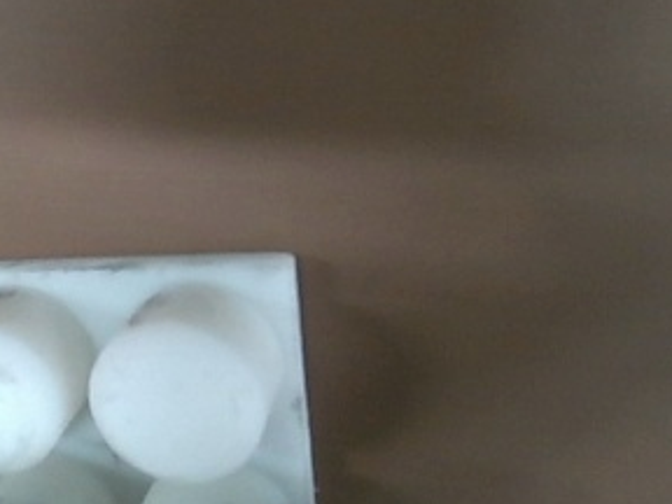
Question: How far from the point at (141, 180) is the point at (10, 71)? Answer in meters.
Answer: approximately 0.026 meters

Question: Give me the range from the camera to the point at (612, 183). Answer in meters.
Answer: approximately 0.133 meters

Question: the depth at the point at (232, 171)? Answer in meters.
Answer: approximately 0.136 meters

